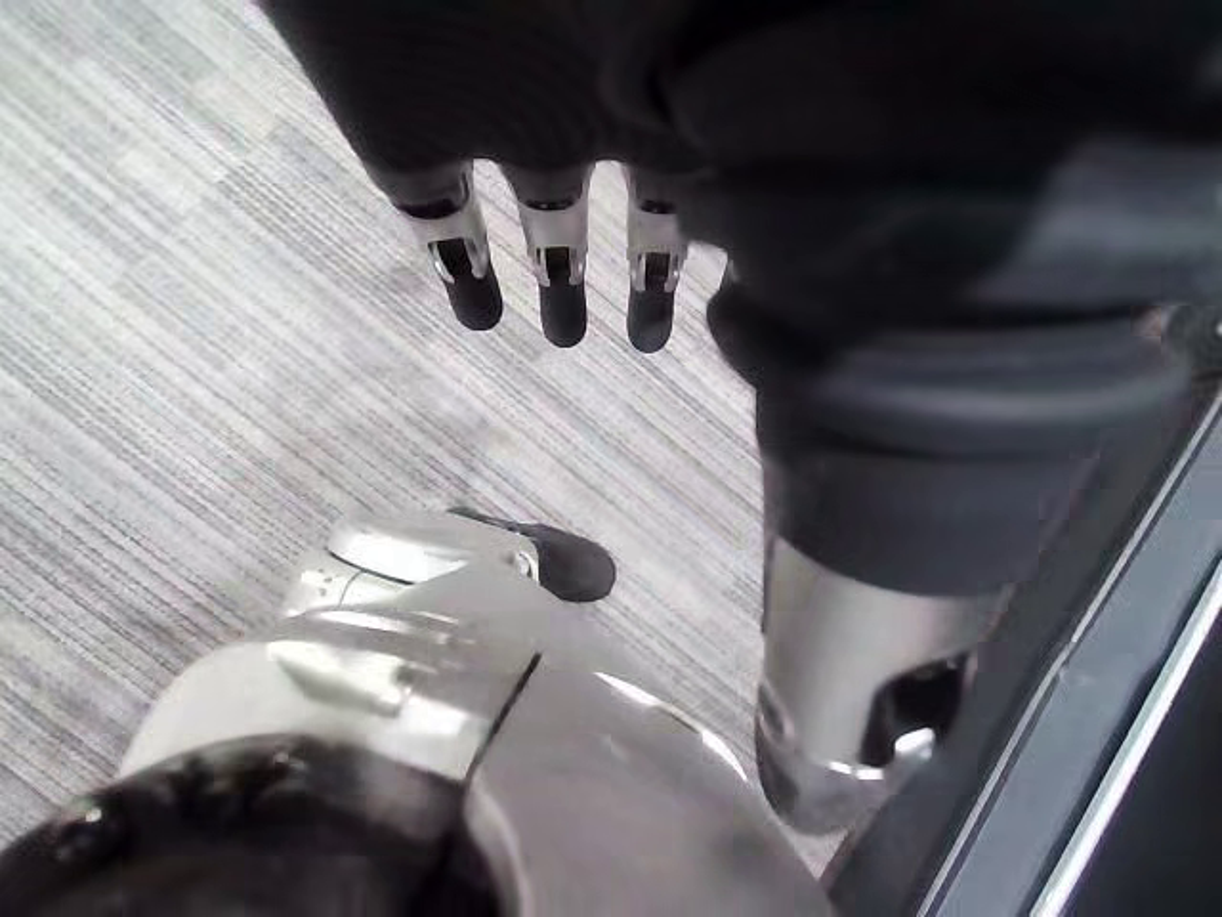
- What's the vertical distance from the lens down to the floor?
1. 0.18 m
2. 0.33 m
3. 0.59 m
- 3. 0.59 m
